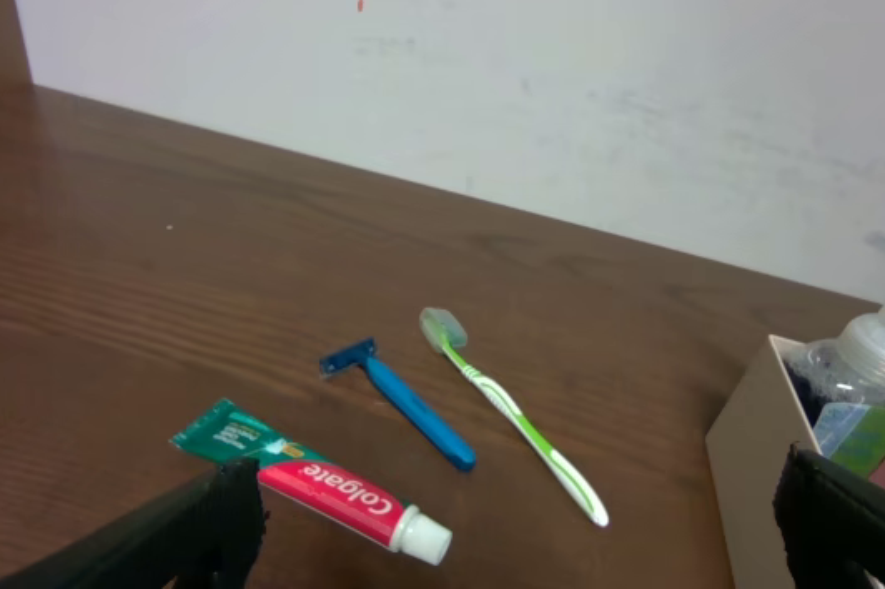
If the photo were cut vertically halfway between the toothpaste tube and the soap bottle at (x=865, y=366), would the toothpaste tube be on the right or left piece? left
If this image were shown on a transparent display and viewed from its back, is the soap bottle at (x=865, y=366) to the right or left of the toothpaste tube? left
